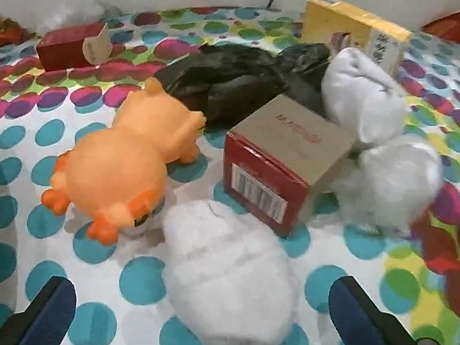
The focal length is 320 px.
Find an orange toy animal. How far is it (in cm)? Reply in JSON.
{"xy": [126, 157], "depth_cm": 13.7}
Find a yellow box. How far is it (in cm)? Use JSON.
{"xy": [356, 31], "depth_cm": 20.6}
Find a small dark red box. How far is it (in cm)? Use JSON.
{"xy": [73, 44], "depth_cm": 23.5}
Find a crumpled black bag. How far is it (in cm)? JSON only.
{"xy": [236, 78], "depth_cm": 17.6}
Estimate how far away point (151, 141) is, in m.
0.15
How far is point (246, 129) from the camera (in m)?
0.14
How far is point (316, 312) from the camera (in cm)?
13.2
